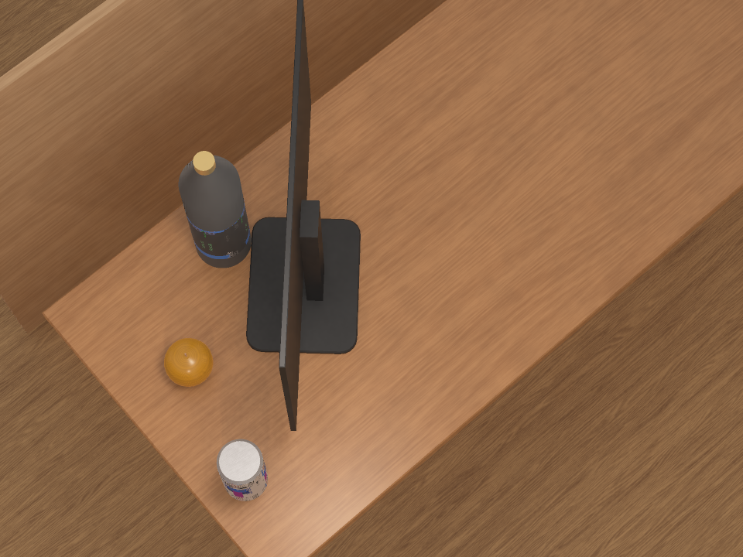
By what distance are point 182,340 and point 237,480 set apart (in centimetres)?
25.3

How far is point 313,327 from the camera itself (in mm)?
2375

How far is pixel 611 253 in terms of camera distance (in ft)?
7.967

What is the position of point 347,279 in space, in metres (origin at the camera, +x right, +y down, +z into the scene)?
(-0.038, 0.002, 2.402)

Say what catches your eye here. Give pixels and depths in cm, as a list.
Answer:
- monitor [305,256]: 220.7 cm
- can [242,469]: 218.6 cm

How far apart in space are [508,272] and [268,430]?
17.57 inches

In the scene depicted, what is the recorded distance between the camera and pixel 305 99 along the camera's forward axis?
221.3 centimetres

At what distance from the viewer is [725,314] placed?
125.90 inches

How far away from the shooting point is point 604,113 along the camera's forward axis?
8.234ft

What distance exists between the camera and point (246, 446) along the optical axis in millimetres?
2197

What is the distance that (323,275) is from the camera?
7.866 feet

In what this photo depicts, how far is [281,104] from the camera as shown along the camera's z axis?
319.4 cm

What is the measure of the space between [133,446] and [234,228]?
37.34 inches

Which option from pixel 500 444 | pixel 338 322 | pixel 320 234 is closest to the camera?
pixel 320 234

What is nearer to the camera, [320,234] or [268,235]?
[320,234]

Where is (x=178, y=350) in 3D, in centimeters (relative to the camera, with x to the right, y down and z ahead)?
(-28.7, 10.6, 230.4)

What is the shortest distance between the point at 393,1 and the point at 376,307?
1.009 meters
